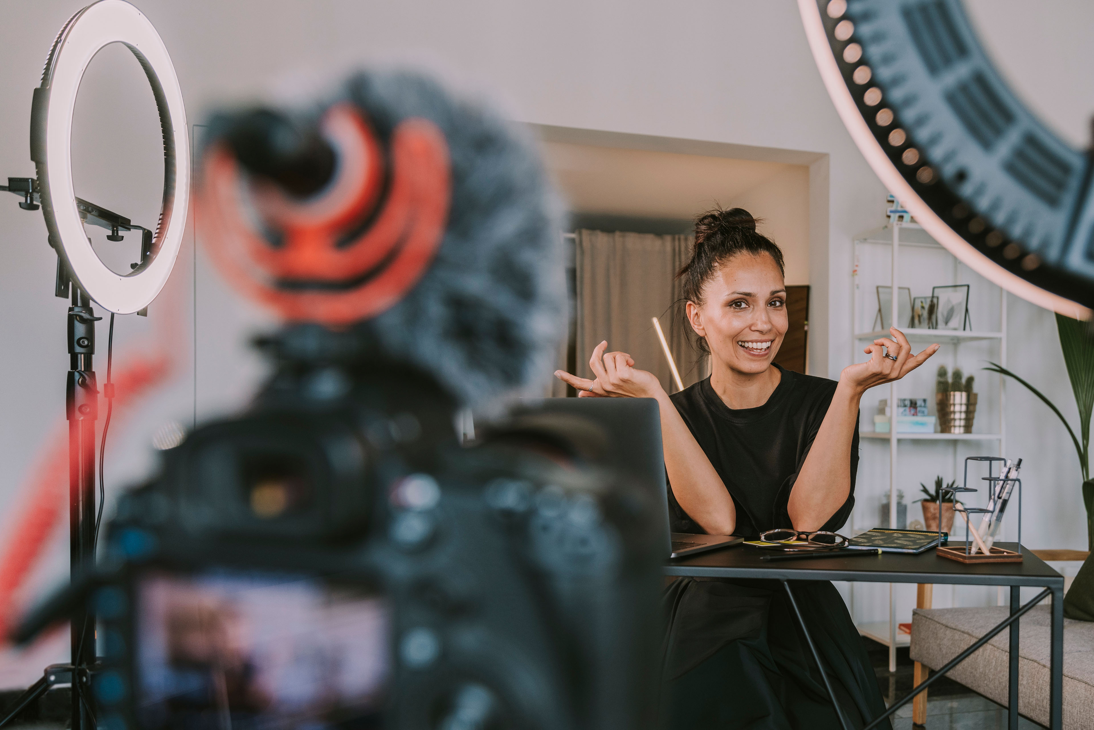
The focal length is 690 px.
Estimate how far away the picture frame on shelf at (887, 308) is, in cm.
294.1
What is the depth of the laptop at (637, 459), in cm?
91.4
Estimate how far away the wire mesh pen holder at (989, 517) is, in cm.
117.9
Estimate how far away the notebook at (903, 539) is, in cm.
128.0
